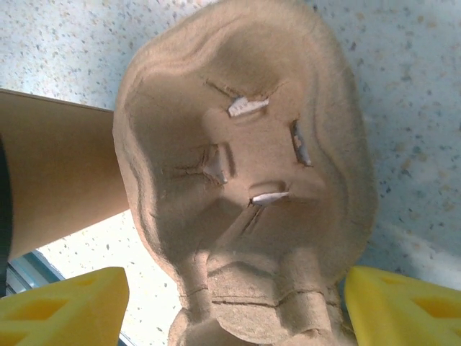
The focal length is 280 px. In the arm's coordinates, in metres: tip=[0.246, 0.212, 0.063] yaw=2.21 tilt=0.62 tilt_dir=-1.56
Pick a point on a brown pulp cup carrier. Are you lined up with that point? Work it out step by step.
Brown pulp cup carrier: pixel (240, 138)
Where the gripper would land if lowered vertically: (250, 268)
Error right in the image ≈ -0.026 m
Error up in the image ≈ 0.047 m
Image right, in the arm's axes = (cos(yaw), sin(yaw)) = (cos(2.21), sin(2.21)) = (-0.597, 0.803)
Image up, in the arm's axes = (-sin(yaw), cos(yaw)) = (-0.803, -0.597)
Move = error right × image right + error up × image up = -0.026 × (-0.597, 0.803) + 0.047 × (-0.803, -0.597) = (-0.022, -0.049) m
Goal = tip + move = (0.246, 0.212) + (-0.022, -0.049) = (0.224, 0.163) m
Length of the move = √((-0.022)² + (-0.049)²) = 0.054 m
Lined up (within 0.02 m)? 0.054 ≥ 0.02, so no
